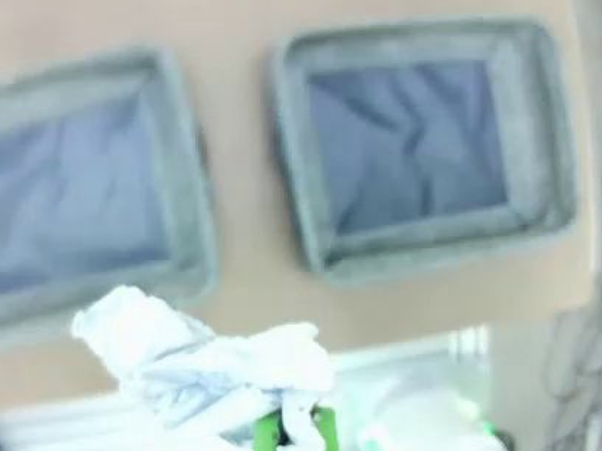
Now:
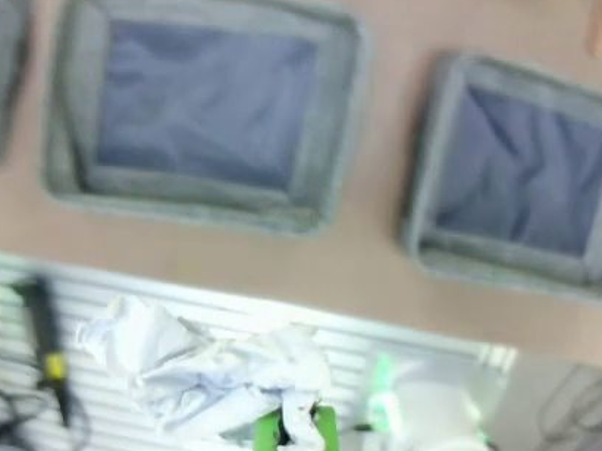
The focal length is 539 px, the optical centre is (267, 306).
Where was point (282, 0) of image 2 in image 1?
[81, 65]
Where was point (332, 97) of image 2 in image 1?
[175, 144]
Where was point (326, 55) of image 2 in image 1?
[147, 104]
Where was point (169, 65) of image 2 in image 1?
[5, 176]
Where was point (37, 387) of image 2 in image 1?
out of view
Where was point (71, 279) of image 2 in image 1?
[8, 426]
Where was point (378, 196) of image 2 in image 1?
[263, 227]
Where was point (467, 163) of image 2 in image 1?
[343, 156]
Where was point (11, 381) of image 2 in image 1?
out of view
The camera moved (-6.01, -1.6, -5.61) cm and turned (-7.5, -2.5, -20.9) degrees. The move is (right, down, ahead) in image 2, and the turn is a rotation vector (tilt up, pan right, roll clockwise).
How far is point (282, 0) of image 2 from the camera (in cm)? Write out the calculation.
Same point in image 1: (81, 65)
Lens distortion: too large to triangulate
Estimated depth ≈ 42.2 cm
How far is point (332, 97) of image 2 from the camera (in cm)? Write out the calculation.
Same point in image 1: (175, 144)
Lens distortion: too large to triangulate
Estimated depth ≈ 50.6 cm
